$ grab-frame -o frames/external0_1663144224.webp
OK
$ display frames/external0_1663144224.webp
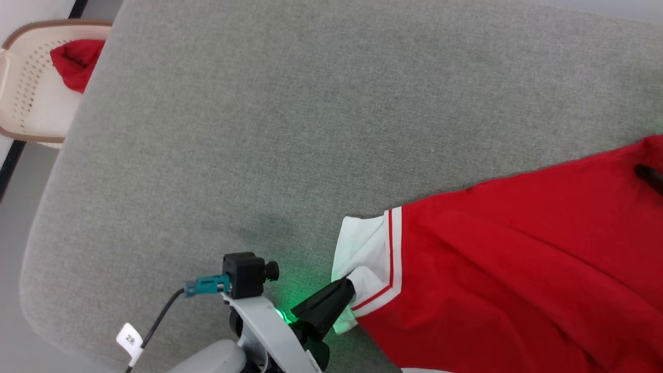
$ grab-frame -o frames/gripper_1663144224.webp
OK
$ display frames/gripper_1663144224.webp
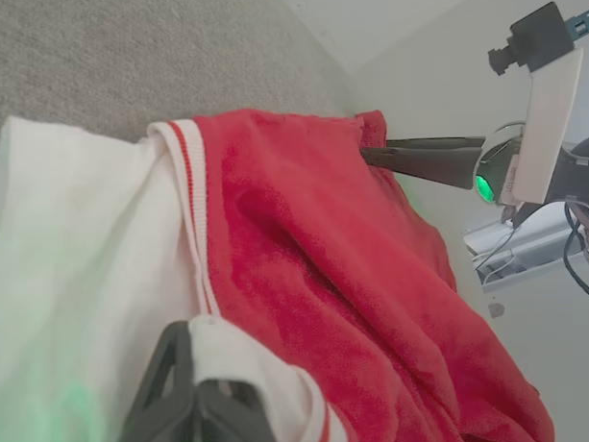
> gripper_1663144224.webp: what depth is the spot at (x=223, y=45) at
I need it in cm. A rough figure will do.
24 cm
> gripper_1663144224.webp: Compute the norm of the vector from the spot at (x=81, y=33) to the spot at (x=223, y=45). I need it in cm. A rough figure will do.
10 cm
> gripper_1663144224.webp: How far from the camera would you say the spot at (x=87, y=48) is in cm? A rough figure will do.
15 cm
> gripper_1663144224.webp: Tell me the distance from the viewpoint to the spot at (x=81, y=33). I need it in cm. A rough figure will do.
15 cm
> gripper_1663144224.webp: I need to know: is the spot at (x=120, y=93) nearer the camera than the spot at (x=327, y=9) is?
Yes
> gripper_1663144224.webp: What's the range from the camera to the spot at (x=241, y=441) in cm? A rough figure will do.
7 cm
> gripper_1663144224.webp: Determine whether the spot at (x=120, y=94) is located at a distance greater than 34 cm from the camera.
No
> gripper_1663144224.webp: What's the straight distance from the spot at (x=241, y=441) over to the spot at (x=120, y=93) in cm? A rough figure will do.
13 cm
